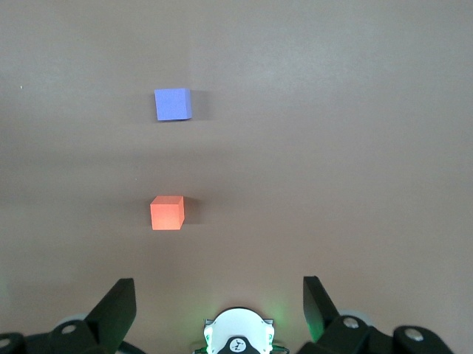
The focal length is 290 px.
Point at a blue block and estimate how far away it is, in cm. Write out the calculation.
Location: (173, 101)
Endpoints: (172, 88), (174, 119)
Apparent size = √((174 − 172)² + (119 − 88)²) = 31 px
Physical size ≈ 6.0 cm
Depth = focal length × physical size ÷ apparent size = 290 × 6.0 ÷ 31 = 56.1 cm
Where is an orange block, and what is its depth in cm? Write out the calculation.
Location: (166, 208)
Endpoints: (167, 196), (167, 229)
Apparent size = 229 − 196 = 33 px
Physical size ≈ 7.6 cm
Depth = focal length × physical size ÷ apparent size = 290 × 7.6 ÷ 33 = 66.8 cm
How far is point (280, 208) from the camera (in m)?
0.685
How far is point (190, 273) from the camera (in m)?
0.735
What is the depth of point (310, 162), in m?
0.654
